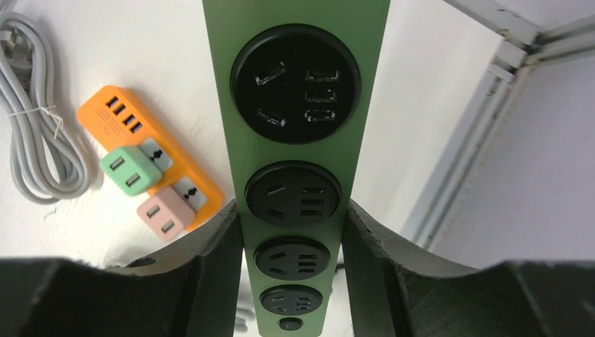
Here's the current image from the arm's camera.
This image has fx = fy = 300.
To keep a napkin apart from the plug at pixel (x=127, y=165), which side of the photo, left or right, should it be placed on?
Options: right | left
right
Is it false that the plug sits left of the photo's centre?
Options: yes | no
no
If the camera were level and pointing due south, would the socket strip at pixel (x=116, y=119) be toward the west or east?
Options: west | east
east
